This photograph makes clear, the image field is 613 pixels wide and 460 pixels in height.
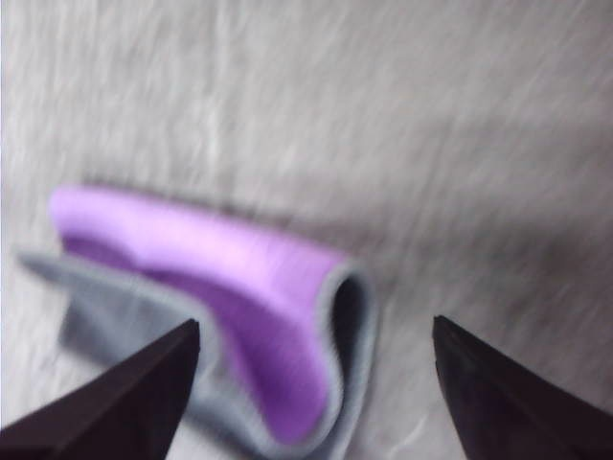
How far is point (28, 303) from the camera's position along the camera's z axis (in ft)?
1.250

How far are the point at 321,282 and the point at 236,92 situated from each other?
107 mm

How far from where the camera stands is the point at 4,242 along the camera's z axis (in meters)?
0.428

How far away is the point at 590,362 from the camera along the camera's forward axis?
0.109 metres

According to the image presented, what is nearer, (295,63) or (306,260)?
(306,260)

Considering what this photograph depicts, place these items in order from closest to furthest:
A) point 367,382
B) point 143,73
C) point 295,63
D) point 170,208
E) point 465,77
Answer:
point 465,77 → point 367,382 → point 295,63 → point 170,208 → point 143,73

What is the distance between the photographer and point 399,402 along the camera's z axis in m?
0.144

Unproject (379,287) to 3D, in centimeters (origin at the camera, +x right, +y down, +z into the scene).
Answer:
(2.2, 2.0, 14.9)

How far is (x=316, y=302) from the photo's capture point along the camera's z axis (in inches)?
5.44

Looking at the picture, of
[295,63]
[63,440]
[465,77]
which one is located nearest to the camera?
[63,440]

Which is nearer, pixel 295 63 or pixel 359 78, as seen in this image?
pixel 359 78

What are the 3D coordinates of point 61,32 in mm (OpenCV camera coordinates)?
(-194, -151, 333)

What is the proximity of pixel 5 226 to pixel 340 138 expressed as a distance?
41.2cm

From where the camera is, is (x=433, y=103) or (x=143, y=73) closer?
(x=433, y=103)

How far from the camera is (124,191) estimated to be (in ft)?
0.877

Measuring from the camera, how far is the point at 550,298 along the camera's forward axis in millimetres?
115

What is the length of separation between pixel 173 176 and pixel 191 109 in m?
0.037

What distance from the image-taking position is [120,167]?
27.1 centimetres

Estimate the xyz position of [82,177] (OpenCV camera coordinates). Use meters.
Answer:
(-0.163, -0.036, 0.306)

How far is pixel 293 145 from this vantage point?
17.6cm

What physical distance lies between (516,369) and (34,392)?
0.410 metres

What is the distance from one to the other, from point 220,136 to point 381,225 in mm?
98

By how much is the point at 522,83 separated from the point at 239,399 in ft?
0.455
